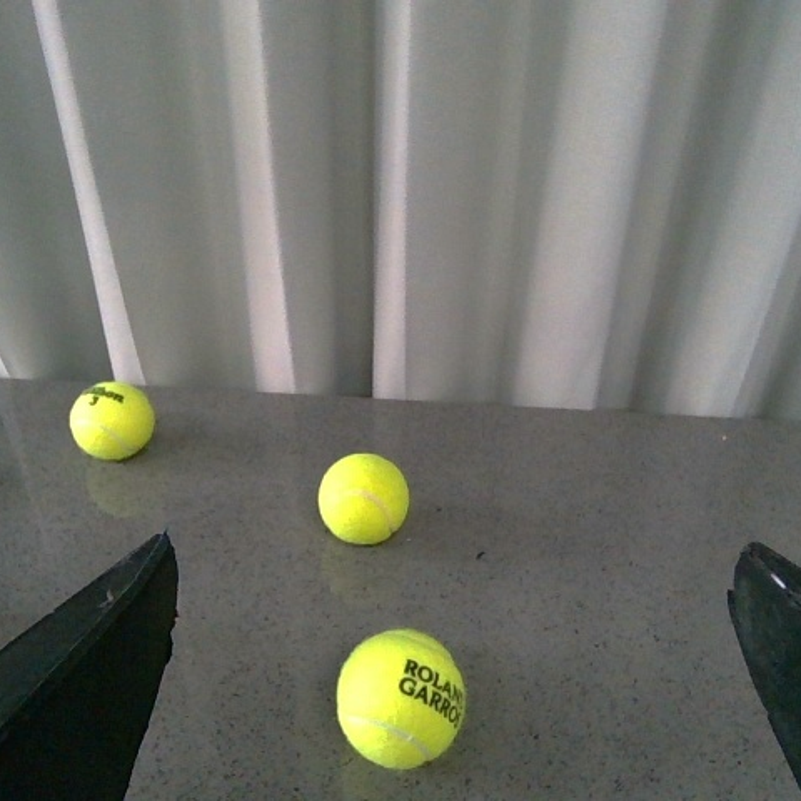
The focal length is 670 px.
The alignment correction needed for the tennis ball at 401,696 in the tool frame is 0.3cm left and 21.4cm down.
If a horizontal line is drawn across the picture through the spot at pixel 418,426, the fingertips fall below it.
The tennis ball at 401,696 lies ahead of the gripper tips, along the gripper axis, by 13.3cm.
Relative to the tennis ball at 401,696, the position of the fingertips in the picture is higher.
